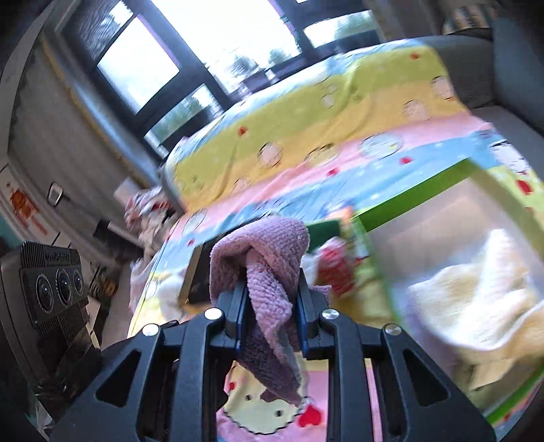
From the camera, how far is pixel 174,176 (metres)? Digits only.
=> 0.674
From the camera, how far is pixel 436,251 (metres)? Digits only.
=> 0.206
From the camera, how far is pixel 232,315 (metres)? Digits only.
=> 0.078
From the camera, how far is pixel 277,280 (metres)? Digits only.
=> 0.095
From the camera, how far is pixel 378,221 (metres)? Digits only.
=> 0.238
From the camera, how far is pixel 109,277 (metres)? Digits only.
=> 1.784
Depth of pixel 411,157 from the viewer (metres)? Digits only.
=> 0.327
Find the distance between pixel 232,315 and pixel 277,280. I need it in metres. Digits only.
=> 0.027
